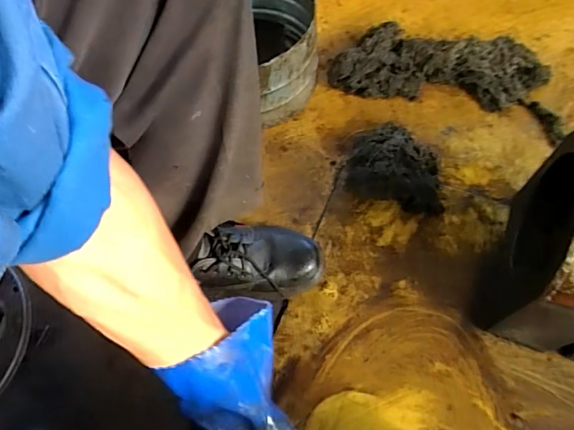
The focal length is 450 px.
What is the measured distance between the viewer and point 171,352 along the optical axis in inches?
14.55

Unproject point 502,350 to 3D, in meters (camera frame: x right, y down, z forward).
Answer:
(0.295, 0.185, 0.612)

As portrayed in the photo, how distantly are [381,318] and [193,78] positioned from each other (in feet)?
1.416

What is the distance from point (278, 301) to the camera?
0.649 metres

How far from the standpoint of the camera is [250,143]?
0.497 m

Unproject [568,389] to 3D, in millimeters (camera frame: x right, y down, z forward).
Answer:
(371, 230, 587)

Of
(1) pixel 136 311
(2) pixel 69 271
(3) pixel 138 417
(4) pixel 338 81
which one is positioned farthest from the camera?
(4) pixel 338 81

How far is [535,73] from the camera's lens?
79.6cm

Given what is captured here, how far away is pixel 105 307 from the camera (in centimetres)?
32.8

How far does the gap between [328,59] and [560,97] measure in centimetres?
43.1

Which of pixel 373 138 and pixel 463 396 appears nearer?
pixel 463 396

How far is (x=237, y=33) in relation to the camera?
367 millimetres

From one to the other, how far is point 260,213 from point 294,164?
0.107 meters

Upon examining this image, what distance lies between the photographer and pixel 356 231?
2.299 ft

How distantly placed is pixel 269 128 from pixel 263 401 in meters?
0.503

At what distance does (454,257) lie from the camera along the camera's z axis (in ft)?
2.185

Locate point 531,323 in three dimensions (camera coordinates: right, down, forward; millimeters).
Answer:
(296, 131, 541)

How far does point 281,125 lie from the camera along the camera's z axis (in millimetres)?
807

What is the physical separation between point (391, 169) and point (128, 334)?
0.449 metres

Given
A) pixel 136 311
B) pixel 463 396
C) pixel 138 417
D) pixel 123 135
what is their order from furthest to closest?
pixel 138 417 → pixel 463 396 → pixel 123 135 → pixel 136 311

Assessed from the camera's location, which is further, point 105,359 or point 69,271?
point 105,359

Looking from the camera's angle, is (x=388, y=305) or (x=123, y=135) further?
(x=388, y=305)

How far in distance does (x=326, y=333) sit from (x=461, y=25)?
672mm
